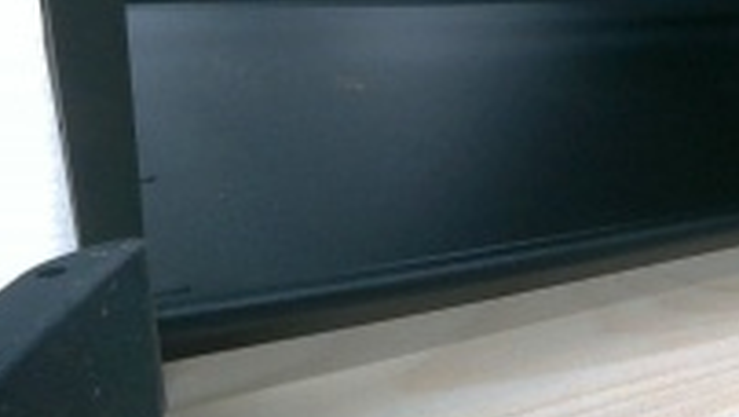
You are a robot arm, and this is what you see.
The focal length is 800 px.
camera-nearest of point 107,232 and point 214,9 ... Point 107,232
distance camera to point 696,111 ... 34.7 cm
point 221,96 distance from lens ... 31.6 cm
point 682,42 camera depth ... 43.1 cm
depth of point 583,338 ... 22.1 cm
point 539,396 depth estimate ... 20.0 cm
